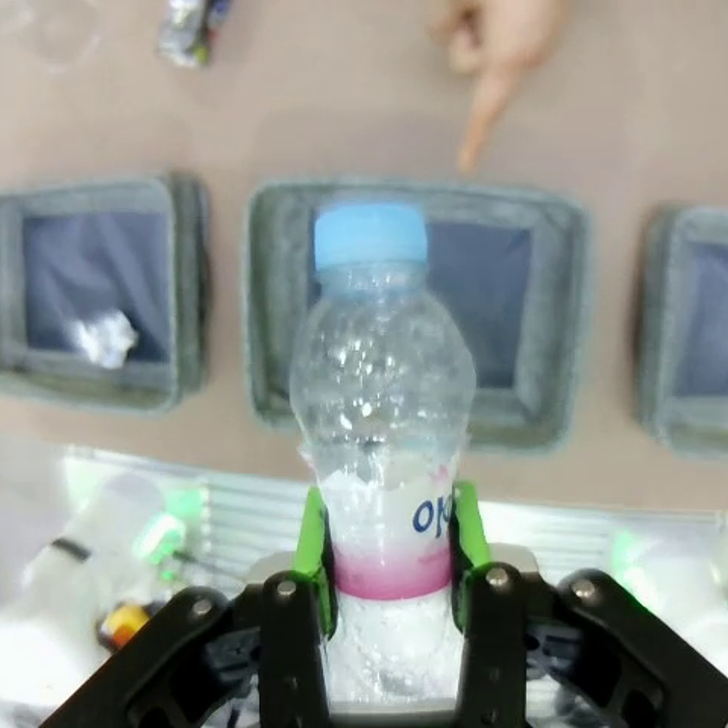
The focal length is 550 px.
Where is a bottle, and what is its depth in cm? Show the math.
Location: (382, 375)
Endpoints: (305, 452), (458, 452)
Size in pixels = 458 - 305 = 153 px
True size ~ 3.6 cm
Distance from the camera = focal length * true size / size in pixels = 550 * 3.6 / 153 = 12.9 cm
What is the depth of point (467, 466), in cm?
55.9
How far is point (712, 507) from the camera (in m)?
0.55
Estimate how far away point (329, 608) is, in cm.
12.1
